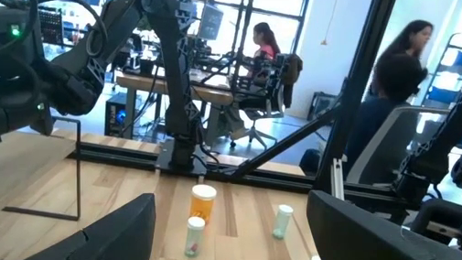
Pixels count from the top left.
Query: Which lateral direction should the end effector move to line up with the white cap @ (204, 191)?
[1] left
[2] right
Result: 1
Query: would the gripper's fingertips end up beyond the white cap @ (204, 191) after going 200 mm forward?
[1] No
[2] Yes
Result: 1
